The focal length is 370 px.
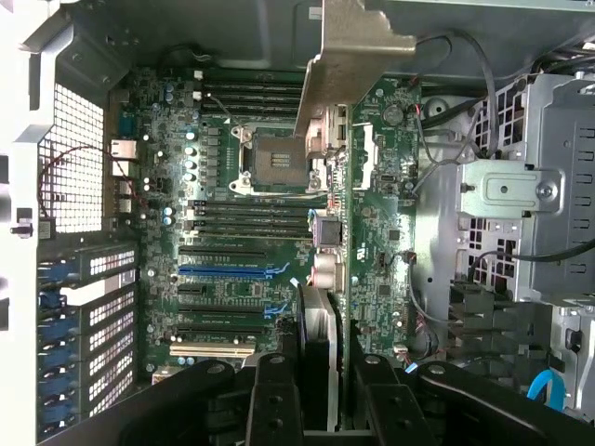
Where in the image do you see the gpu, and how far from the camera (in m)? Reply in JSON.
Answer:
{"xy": [326, 315], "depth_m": 0.128}

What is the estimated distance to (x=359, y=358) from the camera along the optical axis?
0.115 m

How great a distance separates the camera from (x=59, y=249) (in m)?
0.270

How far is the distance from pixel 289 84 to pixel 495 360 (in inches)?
12.69

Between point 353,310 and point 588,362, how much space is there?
20.1 centimetres

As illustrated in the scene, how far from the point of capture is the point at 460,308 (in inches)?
12.67

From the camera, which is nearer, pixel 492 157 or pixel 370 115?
pixel 492 157

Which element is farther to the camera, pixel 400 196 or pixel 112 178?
pixel 400 196

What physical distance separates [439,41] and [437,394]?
29.3cm

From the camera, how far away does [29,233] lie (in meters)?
0.226

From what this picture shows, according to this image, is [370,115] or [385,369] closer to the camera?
[385,369]

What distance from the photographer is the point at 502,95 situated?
0.343 m

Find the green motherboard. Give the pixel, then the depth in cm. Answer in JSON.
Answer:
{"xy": [233, 185], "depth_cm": 37.6}

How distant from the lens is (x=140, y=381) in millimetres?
381

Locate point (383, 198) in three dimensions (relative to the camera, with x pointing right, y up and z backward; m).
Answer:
(0.090, 0.030, -0.381)

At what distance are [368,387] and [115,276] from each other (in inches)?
11.67

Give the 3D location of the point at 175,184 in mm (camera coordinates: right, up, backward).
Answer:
(-124, 44, -375)

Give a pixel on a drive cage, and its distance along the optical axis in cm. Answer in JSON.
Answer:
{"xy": [522, 195], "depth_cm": 30.5}

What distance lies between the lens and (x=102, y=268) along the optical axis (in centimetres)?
30.2

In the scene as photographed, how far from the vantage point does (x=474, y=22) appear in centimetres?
26.8
